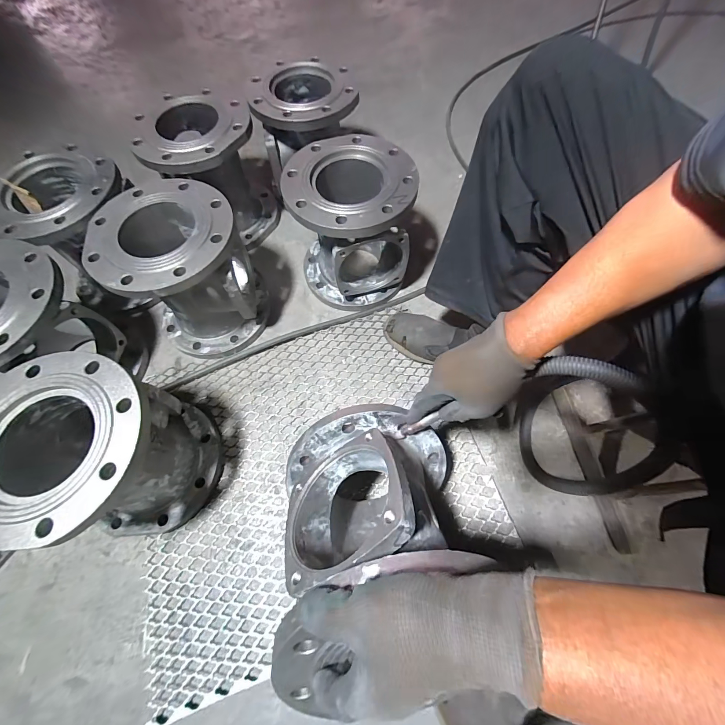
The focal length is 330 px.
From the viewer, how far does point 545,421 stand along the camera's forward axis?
648mm

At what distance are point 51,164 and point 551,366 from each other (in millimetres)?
927

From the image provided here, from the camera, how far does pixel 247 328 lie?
72.3 centimetres

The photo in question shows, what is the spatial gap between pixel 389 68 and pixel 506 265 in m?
1.17

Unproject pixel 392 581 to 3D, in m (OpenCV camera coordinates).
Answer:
(0.021, 0.152, 0.228)

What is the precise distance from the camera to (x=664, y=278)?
10.83 inches

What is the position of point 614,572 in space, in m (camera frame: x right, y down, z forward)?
(0.414, 0.344, 0.540)

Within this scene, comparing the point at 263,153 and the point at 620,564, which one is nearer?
the point at 620,564

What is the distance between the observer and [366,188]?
68.7 centimetres

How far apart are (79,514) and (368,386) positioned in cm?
47.3

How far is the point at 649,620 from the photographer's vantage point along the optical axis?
180 mm

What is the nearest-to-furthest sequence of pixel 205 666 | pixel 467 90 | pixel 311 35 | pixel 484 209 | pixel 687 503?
pixel 687 503, pixel 484 209, pixel 205 666, pixel 467 90, pixel 311 35

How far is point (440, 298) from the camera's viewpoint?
58.1cm

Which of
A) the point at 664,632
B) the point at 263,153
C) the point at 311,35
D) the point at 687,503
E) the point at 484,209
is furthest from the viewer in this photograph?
the point at 311,35

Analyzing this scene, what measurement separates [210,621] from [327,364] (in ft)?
1.58

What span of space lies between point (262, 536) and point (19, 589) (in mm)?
411

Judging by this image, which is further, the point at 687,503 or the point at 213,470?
the point at 213,470

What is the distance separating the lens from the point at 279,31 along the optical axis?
1.34 metres

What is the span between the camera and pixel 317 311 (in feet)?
2.55

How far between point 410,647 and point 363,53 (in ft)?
5.46

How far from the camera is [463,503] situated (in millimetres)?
581

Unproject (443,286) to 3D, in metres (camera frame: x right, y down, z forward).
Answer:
(0.139, -0.131, 0.567)

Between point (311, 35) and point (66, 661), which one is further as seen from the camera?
point (311, 35)
